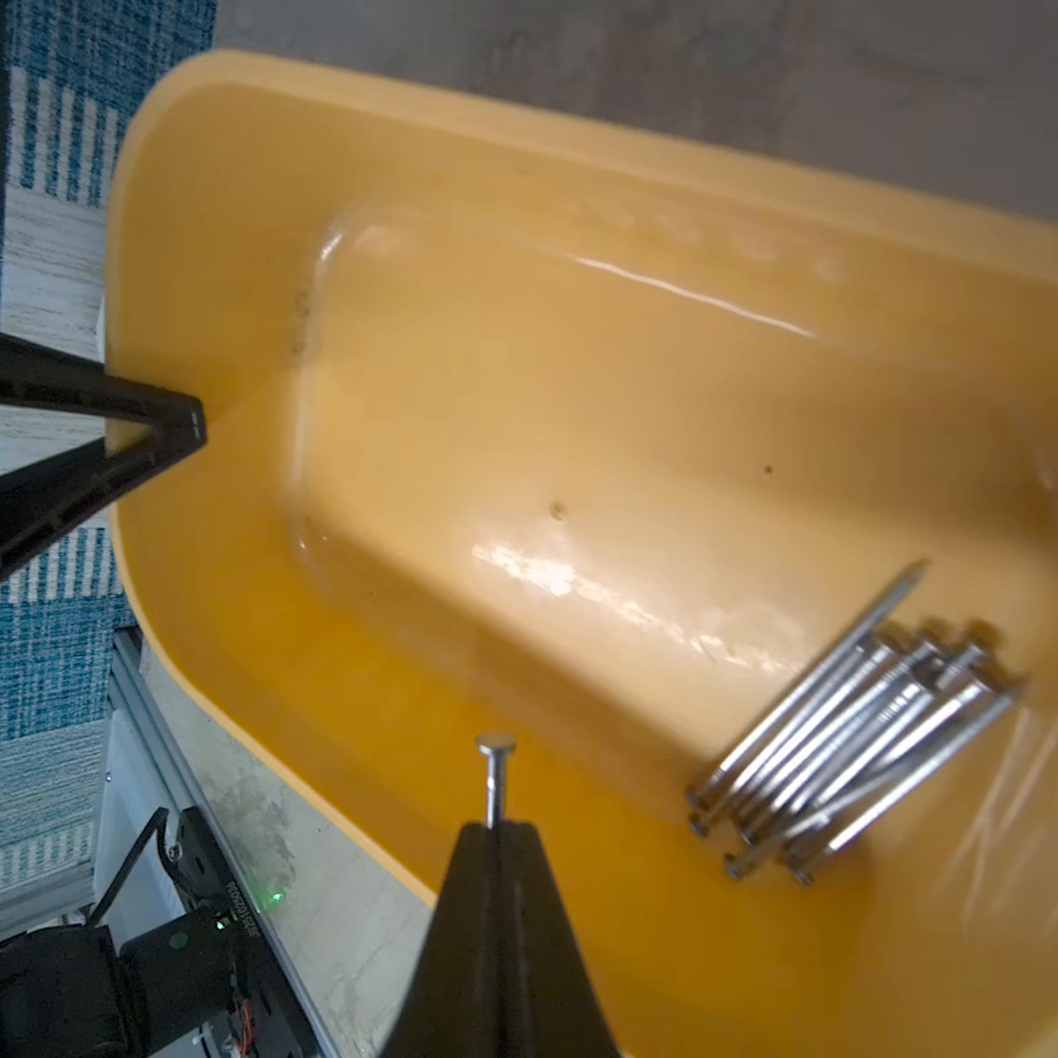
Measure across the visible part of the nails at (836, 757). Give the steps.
Actual span ≈ 9.2 cm
Edge pixels: (726, 868), (973, 621)
Span in the image = sqrt((973 - 726)^2 + (868 - 621)^2) = 349 px
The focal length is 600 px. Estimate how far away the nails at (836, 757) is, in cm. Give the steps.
Depth = focal length * actual span / span in the image = 600 * 9.2 / 349 = 15.8 cm
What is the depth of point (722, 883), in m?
0.170
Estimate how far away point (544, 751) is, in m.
0.198
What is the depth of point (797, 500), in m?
0.157
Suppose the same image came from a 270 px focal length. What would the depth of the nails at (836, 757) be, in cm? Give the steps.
Depth = focal length * actual span / span in the image = 270 * 9.2 / 349 = 7.1 cm
